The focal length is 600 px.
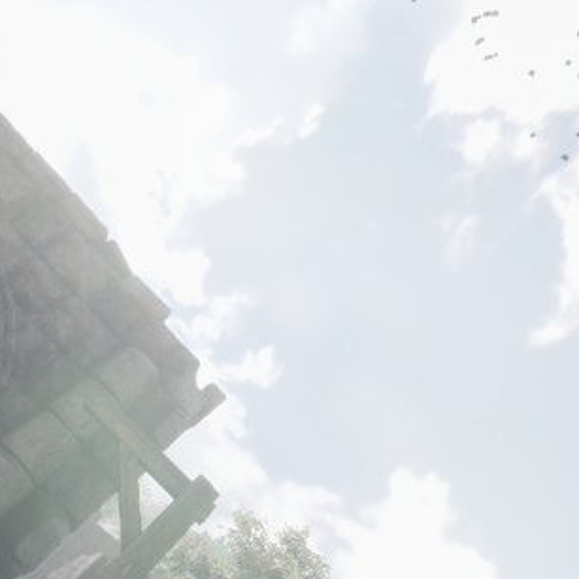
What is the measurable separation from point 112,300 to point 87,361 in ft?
2.93

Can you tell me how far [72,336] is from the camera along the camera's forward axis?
776 cm

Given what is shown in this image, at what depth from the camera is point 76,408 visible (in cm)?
710

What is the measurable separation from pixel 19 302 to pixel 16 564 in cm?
307

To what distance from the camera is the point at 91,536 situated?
54493 mm

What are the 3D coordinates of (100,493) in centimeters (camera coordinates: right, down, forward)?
(-223, 245, 710)

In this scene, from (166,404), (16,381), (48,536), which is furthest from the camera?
(166,404)

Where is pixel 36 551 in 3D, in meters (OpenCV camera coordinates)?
(-2.76, 2.90, 6.53)

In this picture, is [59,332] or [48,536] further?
[59,332]

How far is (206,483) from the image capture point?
562 cm

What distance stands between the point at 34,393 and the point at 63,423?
1.96ft

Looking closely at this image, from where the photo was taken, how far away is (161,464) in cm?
562

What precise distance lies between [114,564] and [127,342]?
3.43 meters

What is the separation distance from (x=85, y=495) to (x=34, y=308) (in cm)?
239

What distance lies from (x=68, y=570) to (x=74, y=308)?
1048 inches

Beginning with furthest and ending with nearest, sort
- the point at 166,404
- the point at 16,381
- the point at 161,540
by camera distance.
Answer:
the point at 166,404 → the point at 16,381 → the point at 161,540

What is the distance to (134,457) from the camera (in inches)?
220

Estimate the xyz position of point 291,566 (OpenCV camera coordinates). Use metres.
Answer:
(0.03, 6.68, 13.79)

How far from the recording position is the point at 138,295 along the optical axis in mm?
8295

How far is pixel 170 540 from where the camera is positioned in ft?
17.3

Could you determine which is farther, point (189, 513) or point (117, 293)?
point (117, 293)

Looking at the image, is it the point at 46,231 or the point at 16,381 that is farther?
the point at 46,231

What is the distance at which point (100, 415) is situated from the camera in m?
5.64
